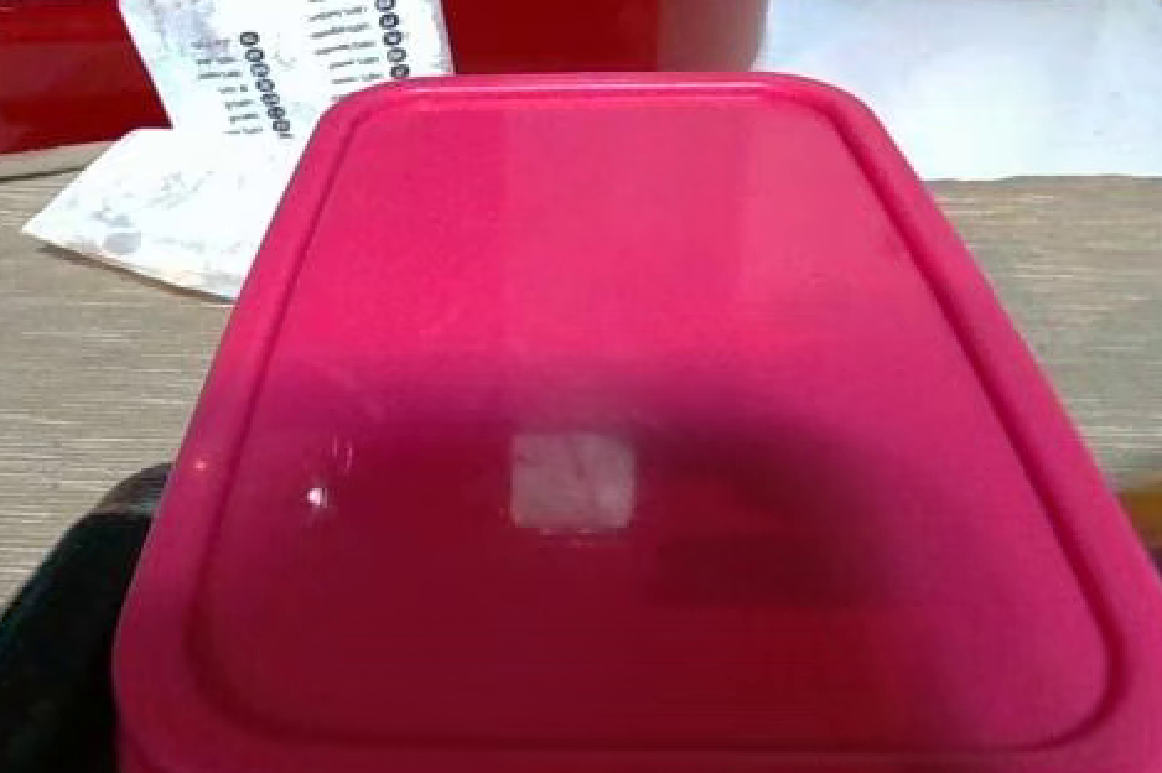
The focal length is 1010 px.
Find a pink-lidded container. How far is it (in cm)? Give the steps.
Pixel: (660, 558)
Opposite edges: (168, 491), (1117, 498)
Span in pixels = √((1117 − 168)² + (498 − 491)²) = 949 px
Actual span ≈ 6.1 cm
Distance from the camera = focal length × actual span / span in pixels = 1010 × 6.1 / 949 = 6.5 cm
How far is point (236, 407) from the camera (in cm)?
7.1
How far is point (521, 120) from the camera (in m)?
0.102
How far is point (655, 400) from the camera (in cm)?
7.3
